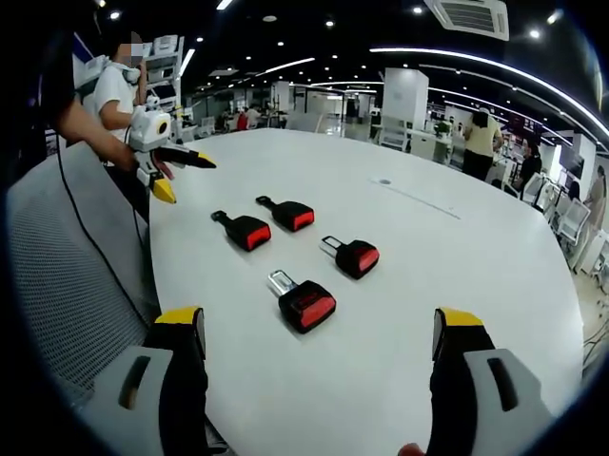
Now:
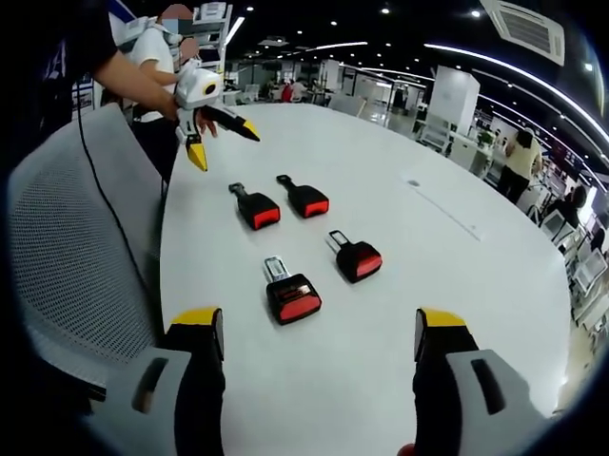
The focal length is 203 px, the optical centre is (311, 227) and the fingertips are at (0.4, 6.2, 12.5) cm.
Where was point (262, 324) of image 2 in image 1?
[283, 336]
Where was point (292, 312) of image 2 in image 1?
[311, 317]
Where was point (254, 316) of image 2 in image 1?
[273, 330]
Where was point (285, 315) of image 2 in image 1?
[306, 322]
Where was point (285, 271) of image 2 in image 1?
[292, 281]
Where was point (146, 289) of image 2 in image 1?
[148, 328]
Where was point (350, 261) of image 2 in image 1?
[350, 260]
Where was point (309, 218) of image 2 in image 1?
[298, 230]
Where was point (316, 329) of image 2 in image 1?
[337, 328]
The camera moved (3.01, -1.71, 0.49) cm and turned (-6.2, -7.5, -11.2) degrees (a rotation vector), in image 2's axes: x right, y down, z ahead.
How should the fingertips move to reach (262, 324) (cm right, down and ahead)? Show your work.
In image 1: (283, 336)
Lens distortion: noticeable, but triangulation still works here
Corrected for the turn = (283, 336) rotated by (6.2, 7.5, 11.2) degrees = (293, 303)
Disparity in x = 293 - 262 = 31 px
Pixels from centre = 293 - 311 = -18 px
Depth = (focal length × move right - pixels from centre × move ahead) / disparity = (203 × 3.01 - (-18) × 0.49) / 31 = (611.03 - (-8.82)) / 31 = 619.85 / 31 = 20.0 cm
Right of the camera ≈ -5.4 cm
Down from the camera ≈ 10.7 cm
From the fingertips = (right, down, depth) - fingertips = (-5.4, 10.7, 20.0) - (0.4, 6.2, 12.5) = (-5.8, 4.5, 7.5) cm
Between the fingers? no
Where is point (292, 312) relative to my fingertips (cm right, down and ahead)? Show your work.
In image 1: (311, 317)
Lens distortion: small
Corrected for the turn = (311, 317) rotated by (6.2, 7.5, 11.2) degrees = (322, 293)
Disparity in x = 322 - 292 = 30 px
Pixels from centre = 322 - 311 = 11 px
Depth = (focal length × move right - pixels from centre × move ahead) / disparity = (203 × 3.01 - 11 × 0.49) / 30 = (611.03 - 5.39) / 30 = 605.64 / 30 = 20.2 cm
Right of the camera ≈ -2.0 cm
Down from the camera ≈ 9.1 cm
From the fingertips = (right, down, depth) - fingertips = (-2.0, 9.1, 20.2) - (0.4, 6.2, 12.5) = (-2.4, 2.9, 7.7) cm
Between the fingers? no
